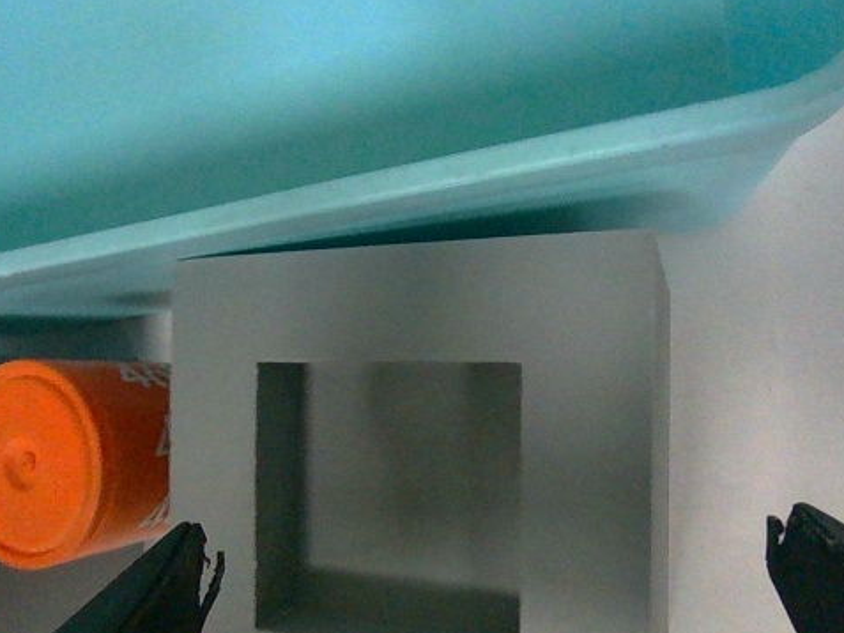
<question>A point one quarter of the way from the square-recess cube seen at column 381, row 626 toward the orange cylinder seen at column 62, row 442 lies on which side of the square-recess cube seen at column 381, row 626, right or left?</question>
<answer>Left</answer>
<question>If I push the orange cylinder seen at column 62, row 442 from its right side, will it move toward the centre or away from the centre of the photo?</question>
<answer>Away from the centre</answer>
<question>After rotating the image 180 degrees, would the square-recess cube seen at column 381, row 626 be shown lower than the orange cylinder seen at column 62, row 442?</question>
<answer>No</answer>
